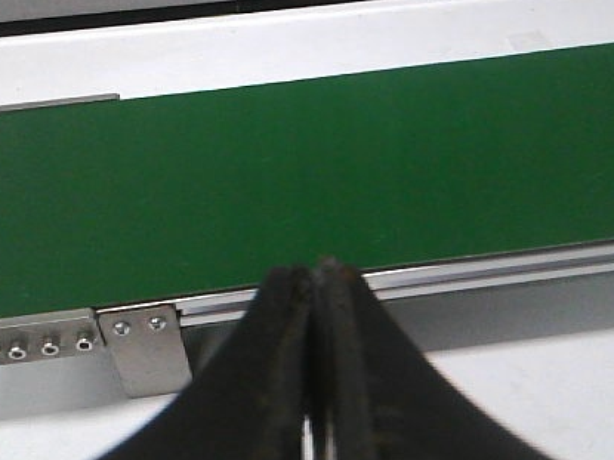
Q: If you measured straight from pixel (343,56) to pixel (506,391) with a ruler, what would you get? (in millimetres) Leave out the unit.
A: 297
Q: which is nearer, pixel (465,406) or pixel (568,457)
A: pixel (465,406)
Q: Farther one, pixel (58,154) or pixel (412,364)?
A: pixel (58,154)
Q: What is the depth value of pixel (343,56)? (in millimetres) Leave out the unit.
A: 560
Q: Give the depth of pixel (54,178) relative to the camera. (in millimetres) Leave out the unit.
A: 381
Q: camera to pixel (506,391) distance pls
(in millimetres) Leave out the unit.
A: 365
